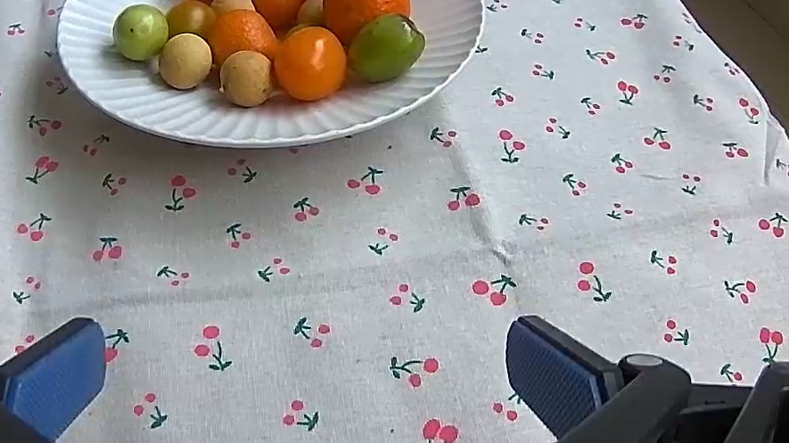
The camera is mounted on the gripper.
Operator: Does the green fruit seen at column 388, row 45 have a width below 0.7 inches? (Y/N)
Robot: N
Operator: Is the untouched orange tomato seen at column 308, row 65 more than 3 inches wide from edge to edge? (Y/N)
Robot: N
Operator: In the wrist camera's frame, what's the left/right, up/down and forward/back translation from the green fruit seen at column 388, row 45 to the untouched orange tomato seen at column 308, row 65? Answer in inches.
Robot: 1.4 inches to the left; 0.4 inches down; 0.0 inches forward
